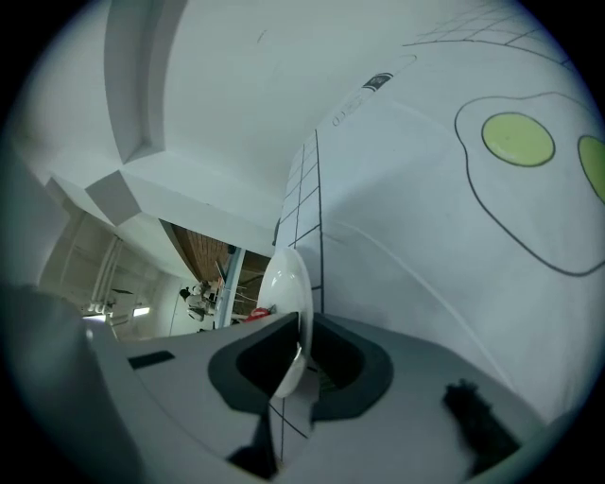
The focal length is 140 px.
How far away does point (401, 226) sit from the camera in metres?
0.076

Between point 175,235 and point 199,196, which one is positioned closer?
point 199,196

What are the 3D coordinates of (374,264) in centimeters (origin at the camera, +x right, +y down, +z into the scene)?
(4.5, 1.4, 8.3)

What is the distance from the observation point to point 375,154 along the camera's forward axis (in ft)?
0.370

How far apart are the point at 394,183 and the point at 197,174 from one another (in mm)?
777

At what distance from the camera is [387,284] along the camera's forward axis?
0.072 metres

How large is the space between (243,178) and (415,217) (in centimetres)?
74.0

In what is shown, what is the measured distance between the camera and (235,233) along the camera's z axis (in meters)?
0.786

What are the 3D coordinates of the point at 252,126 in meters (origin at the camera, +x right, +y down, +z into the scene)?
(-0.183, -0.418, 0.422)

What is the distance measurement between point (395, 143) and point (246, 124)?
0.548 meters

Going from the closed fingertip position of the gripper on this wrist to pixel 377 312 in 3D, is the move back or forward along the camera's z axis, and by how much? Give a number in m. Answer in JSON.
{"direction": "back", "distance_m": 0.036}

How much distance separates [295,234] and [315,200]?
5.3 centimetres

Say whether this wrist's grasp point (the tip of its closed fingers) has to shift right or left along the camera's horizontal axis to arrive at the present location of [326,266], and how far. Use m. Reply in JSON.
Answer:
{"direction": "right", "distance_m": 0.027}

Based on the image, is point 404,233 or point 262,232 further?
point 262,232

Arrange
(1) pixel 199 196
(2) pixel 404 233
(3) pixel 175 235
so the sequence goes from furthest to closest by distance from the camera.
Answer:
1. (3) pixel 175 235
2. (1) pixel 199 196
3. (2) pixel 404 233

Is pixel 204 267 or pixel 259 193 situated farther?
pixel 204 267

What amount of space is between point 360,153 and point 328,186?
0.053 m

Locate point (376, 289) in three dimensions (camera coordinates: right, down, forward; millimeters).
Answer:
(43, 28, 76)

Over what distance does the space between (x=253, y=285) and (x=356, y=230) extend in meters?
3.145

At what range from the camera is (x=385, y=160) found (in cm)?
10.1

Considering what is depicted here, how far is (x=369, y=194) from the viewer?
107mm

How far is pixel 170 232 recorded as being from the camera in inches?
44.78

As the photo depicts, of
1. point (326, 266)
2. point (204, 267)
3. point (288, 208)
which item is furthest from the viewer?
point (204, 267)

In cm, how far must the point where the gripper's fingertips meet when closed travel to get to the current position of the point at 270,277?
8.4

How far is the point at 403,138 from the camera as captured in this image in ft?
0.291

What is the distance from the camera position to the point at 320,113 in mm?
377

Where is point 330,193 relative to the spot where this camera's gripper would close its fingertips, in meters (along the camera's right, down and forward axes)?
(0.038, -0.108, 0.051)
